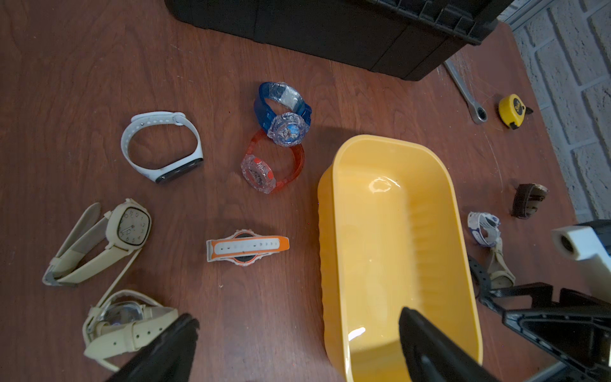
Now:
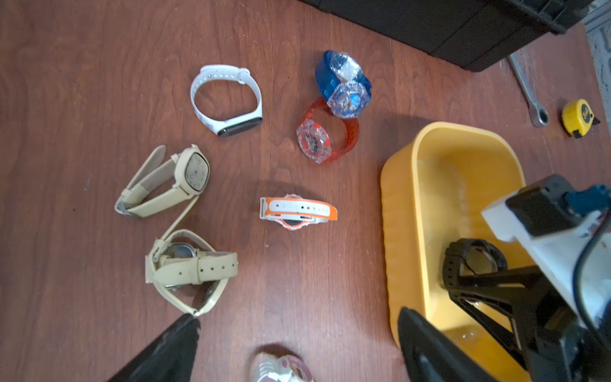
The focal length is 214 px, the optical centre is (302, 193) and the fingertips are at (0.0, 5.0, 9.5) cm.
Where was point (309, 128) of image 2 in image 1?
[250, 163]
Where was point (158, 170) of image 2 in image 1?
[91, 230]
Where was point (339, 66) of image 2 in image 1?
[279, 95]
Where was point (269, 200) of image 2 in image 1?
[214, 243]
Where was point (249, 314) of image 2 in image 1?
[208, 361]
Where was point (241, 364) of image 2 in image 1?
out of view
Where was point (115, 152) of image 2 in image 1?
[42, 217]
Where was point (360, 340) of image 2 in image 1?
[327, 365]
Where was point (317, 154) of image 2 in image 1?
[263, 187]
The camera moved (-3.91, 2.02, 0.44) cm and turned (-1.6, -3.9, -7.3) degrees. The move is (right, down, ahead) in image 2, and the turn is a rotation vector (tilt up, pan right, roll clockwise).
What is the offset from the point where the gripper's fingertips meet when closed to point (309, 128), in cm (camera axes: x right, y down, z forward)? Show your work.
In image 1: (250, 163)
Lens distortion: small
With the camera's turn undone = (250, 163) rotated by (1.6, 3.9, 7.3) degrees = (270, 152)
Disparity in x = 270 - 309 = -39 px
Pixels from centre = 270 - 302 = -32 px
Depth = (focal length * move right - pixels from centre * move ahead) / disparity = (214 * (-3.91) - (-32) * 0.44) / (-39) = (-836.74 - (-14.08)) / (-39) = -822.66 / (-39) = 21.1 cm
Right of the camera ~ 0.7 cm
Down from the camera ~ -6.0 cm
Offset = (right, down, depth) - fingertips = (0.7, -6.0, 21.1) - (0.0, 5.0, 9.5) = (0.7, -11.0, 11.6) cm
Is that point where the fingertips would close? no
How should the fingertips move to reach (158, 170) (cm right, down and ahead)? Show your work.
In image 1: (91, 230)
Lens distortion: small
With the camera's turn undone = (91, 230) rotated by (1.6, 3.9, 7.3) degrees = (116, 197)
Disparity in x = 116 - 158 = -42 px
Pixels from centre = 116 - 302 = -186 px
Depth = (focal length * move right - pixels from centre * move ahead) / disparity = (214 * (-3.91) - (-186) * 0.44) / (-42) = (-836.74 - (-81.84)) / (-42) = -754.9 / (-42) = 18.0 cm
Right of the camera = (x - centre x) * depth / focal length = (158 - 302) * 18.0 / 214 = -12.1 cm
Down from the camera = (y - centre y) * depth / focal length = (170 - 193) * 18.0 / 214 = -1.9 cm
Offset = (right, down, depth) - fingertips = (-12.1, -1.9, 18.0) - (0.0, 5.0, 9.5) = (-12.1, -6.9, 8.5) cm
Is that point where the fingertips would close? no
